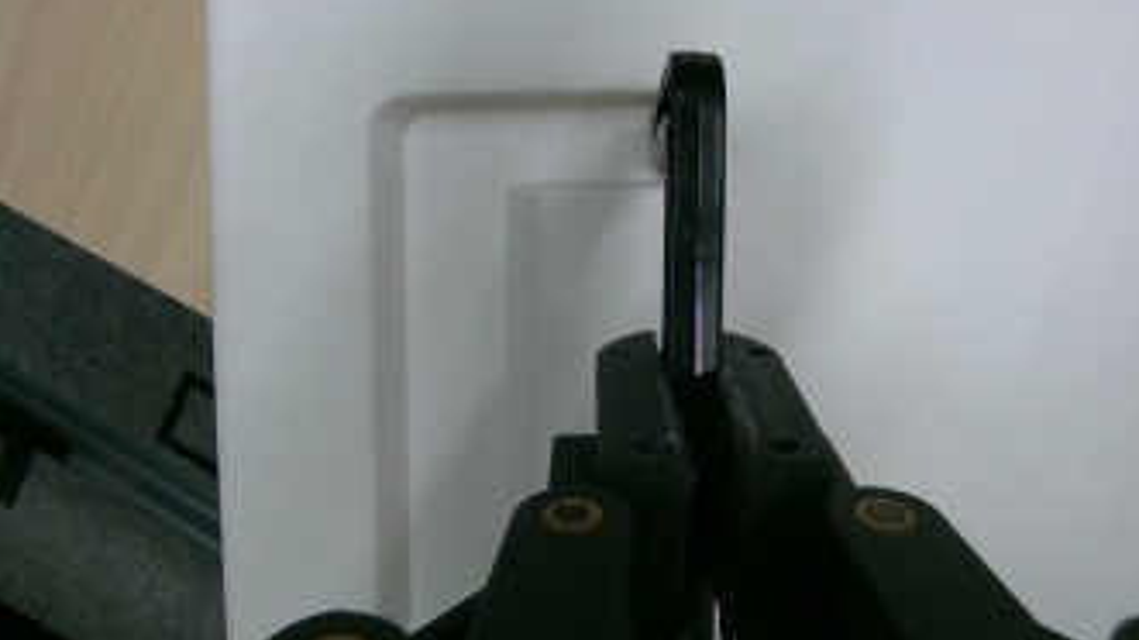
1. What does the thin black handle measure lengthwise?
I'd say 42 millimeters.
